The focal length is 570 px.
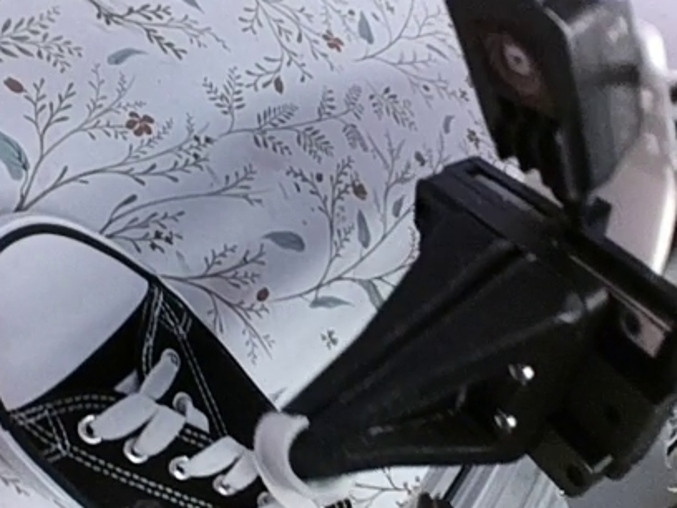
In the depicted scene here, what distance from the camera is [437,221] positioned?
0.172m

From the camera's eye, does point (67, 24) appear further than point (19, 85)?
Yes

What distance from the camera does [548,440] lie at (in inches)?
6.13

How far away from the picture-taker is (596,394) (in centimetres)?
14.2

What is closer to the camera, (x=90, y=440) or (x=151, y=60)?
(x=90, y=440)

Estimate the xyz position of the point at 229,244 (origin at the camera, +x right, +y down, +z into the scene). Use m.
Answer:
(-0.051, -0.004, 0.263)

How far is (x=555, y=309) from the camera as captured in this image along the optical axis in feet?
0.416

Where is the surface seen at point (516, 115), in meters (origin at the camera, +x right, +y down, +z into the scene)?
(0.039, -0.030, 0.117)

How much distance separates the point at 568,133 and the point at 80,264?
0.487 feet

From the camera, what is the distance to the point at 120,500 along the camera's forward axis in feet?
0.531

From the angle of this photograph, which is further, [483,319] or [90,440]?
[90,440]

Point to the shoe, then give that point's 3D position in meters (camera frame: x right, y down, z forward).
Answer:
(131, 420), at (-0.063, 0.052, 0.163)

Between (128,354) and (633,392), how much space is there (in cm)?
15.3

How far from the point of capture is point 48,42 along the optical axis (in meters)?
0.225

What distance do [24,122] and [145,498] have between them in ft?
0.517

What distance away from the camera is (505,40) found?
0.338 ft

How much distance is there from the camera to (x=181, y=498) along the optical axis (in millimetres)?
175

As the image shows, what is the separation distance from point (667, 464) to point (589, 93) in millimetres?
712
